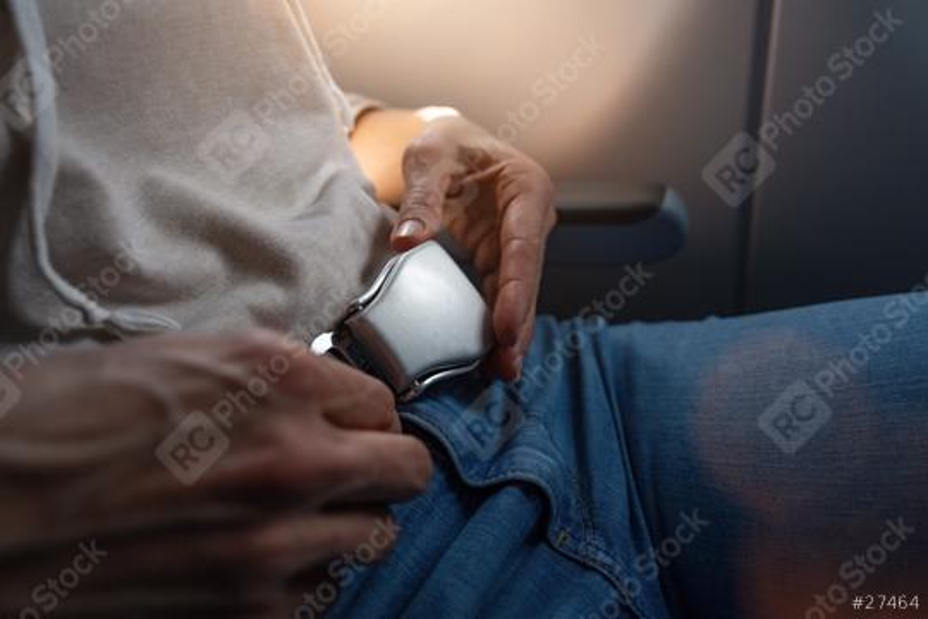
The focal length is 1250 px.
**How much is the width of the armrest? Reply in plain English.**
Roughly 4.1 cm.

**how wide would u say the silver buckle latch is
Reply in plain English.**
Something like 5.5 cm.

**Based on this photo, what's the distance between the silver buckle latch located at x=415, y=324 and the armrest located at x=616, y=226? Reply in plain English.**
The distance is about 17.4 cm.

**Range to the silver buckle latch? Reply in plain English.**
Looks like 53.3 cm.

